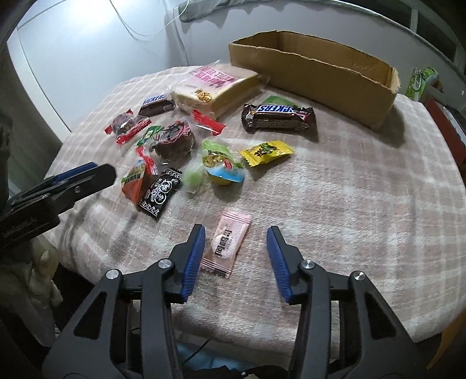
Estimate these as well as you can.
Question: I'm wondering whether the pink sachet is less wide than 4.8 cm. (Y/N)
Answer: Y.

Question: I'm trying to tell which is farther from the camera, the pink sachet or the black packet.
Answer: black packet

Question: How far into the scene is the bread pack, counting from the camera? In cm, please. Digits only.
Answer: 20.0

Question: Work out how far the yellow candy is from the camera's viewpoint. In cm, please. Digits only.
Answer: 15.2

